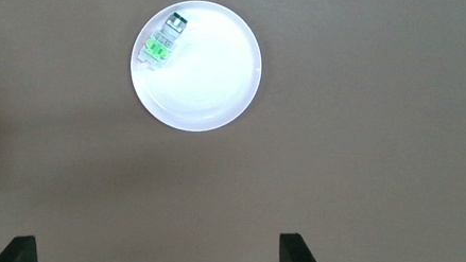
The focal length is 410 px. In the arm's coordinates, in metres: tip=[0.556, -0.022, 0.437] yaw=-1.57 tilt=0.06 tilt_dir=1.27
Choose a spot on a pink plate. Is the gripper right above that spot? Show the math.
Pink plate: pixel (210, 92)
Going straight down, the gripper lands at: (194, 104)
Error right in the picture ≈ 0.024 m
Error up in the picture ≈ 0.017 m
Picture right, in the arm's axes = (cos(yaw), sin(yaw)) = (cos(-1.57), sin(-1.57)) = (0.001, -1.000)
Picture up, in the arm's axes = (-sin(yaw), cos(yaw)) = (1.000, 0.001)
Move = error right × picture right + error up × picture up = 0.024 × (0.001, -1.000) + 0.017 × (1.000, 0.001) = (0.017, -0.024) m
Target = tip + move = (0.556, -0.022) + (0.017, -0.024) = (0.573, -0.046) m
Distance to move = √(0.017² + (-0.024)²) = 0.029 m
Lined up (within 0.02 m)? 0.029 ≥ 0.02, so no
